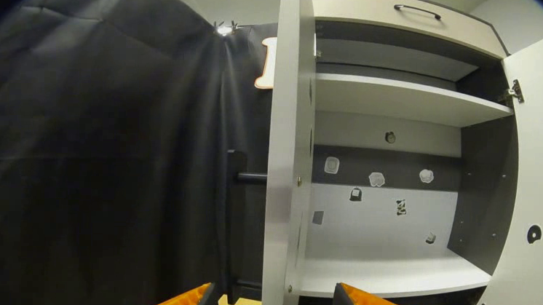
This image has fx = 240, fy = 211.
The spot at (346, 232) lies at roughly 22.1 in from the camera.
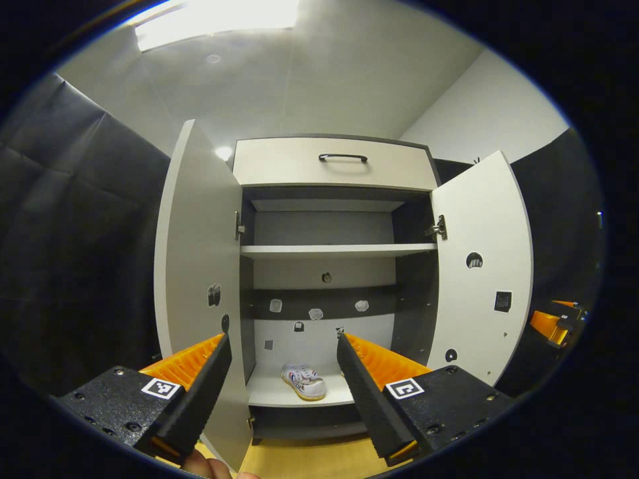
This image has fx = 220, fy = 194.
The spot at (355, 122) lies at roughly 76.9 in from the camera.
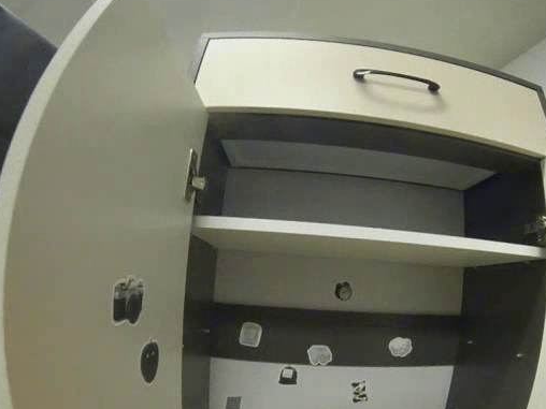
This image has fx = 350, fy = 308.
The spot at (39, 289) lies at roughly 4.6 in from the camera.
